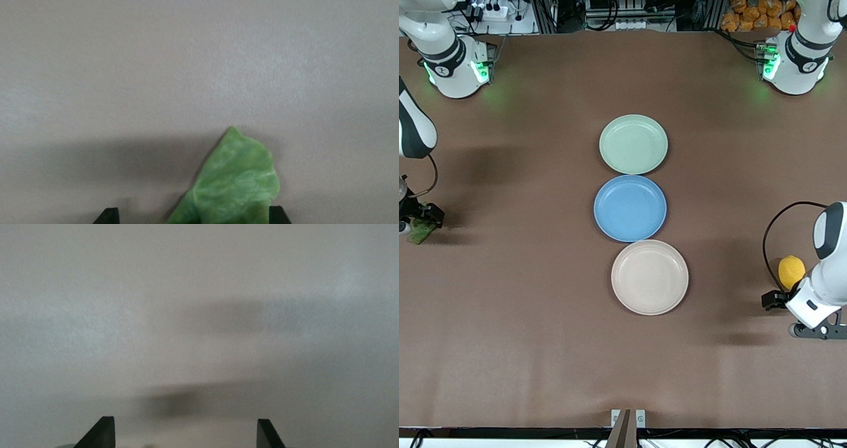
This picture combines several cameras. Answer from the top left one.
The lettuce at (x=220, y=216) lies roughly 18 millimeters from the fingertips.
